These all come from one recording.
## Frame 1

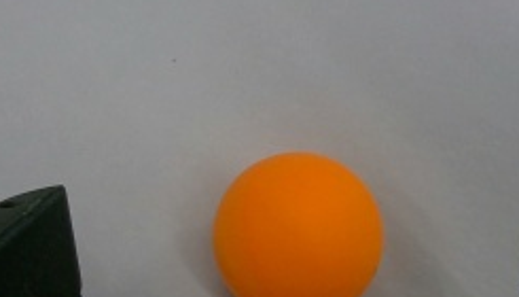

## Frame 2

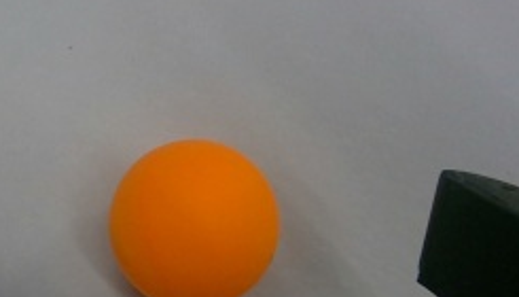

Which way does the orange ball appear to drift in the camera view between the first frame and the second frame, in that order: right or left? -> left
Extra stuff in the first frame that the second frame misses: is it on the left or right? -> left
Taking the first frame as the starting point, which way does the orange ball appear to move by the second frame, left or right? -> left
